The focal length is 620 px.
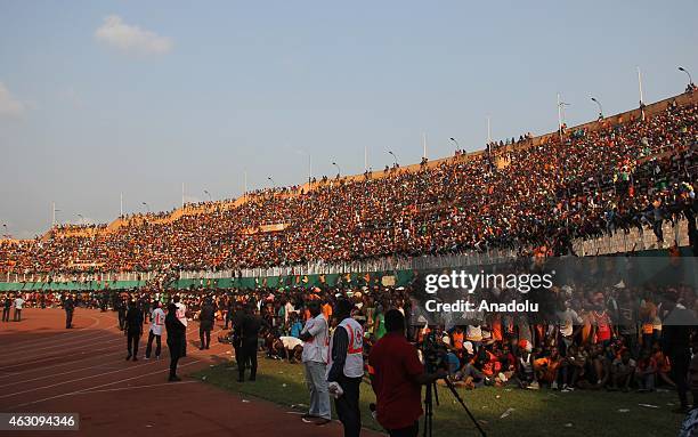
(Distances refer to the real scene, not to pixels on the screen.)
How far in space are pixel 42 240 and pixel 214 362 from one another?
65.4 m

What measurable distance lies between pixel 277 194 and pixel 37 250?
27.7 meters

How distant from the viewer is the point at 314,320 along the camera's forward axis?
9.94 m

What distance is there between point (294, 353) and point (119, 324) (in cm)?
1948

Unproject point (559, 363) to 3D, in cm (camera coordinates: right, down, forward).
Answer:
(401, 276, 1186)

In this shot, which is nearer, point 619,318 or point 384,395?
point 384,395

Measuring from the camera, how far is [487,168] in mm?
45250

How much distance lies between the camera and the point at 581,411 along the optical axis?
9.68m

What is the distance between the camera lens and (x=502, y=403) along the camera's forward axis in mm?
10516

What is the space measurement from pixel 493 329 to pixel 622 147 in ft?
77.0

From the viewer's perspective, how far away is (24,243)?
72.2 meters

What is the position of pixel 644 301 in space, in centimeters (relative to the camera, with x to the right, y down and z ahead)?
(568, 160, 1194)

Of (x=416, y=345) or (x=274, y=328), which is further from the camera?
(x=274, y=328)

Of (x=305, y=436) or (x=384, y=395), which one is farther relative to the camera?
(x=305, y=436)

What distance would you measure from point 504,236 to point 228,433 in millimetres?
18062

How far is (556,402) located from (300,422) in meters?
4.34

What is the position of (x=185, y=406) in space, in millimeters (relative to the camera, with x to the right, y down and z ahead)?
(-2951, 3393, 11211)

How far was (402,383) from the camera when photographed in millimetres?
5441

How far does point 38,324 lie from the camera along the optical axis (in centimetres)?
3722

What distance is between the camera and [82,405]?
11.6m

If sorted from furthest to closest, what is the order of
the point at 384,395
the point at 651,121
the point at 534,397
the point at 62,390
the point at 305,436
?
the point at 651,121, the point at 62,390, the point at 534,397, the point at 305,436, the point at 384,395

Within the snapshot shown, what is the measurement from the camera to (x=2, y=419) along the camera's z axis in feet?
34.5

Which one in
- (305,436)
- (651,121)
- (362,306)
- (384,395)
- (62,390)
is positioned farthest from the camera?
(651,121)
